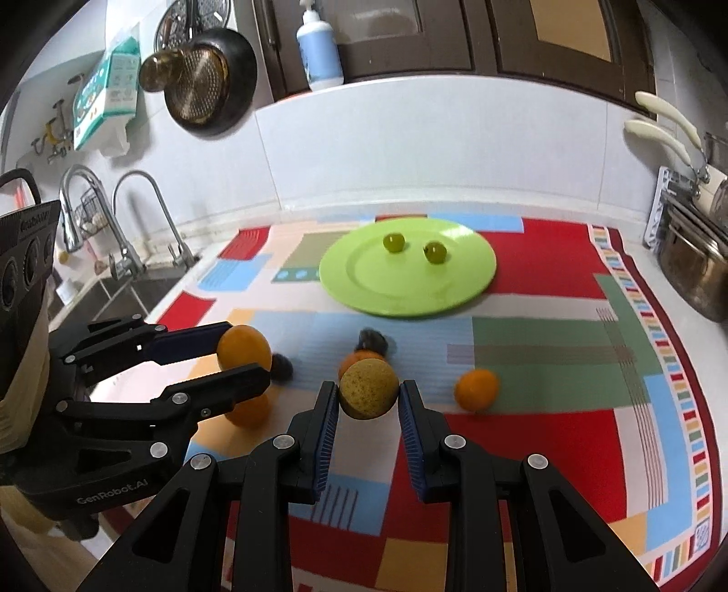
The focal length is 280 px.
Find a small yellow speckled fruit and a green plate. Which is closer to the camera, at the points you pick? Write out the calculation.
Small yellow speckled fruit: pixel (370, 385), depth ≈ 10.9 cm
Green plate: pixel (367, 278), depth ≈ 33.4 cm
Comparison: 10.9 < 33.4
Answer: small yellow speckled fruit
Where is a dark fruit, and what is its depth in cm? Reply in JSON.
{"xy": [436, 251], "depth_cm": 32.3}
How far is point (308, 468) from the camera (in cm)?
6.7
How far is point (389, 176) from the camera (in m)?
0.409
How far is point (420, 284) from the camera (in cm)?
31.1
